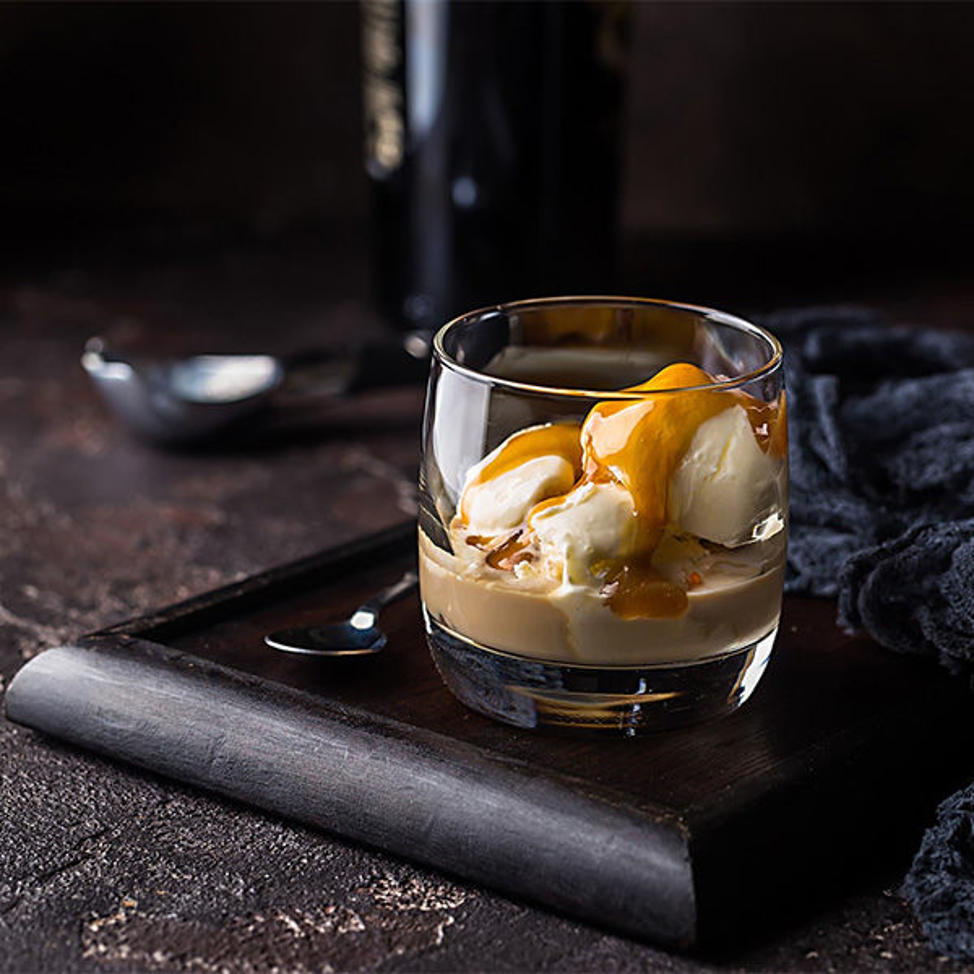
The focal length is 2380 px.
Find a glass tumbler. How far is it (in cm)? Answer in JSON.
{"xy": [604, 512], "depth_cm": 52.0}
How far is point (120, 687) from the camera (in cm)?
57.6
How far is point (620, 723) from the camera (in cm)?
54.4
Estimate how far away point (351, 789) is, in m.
0.538
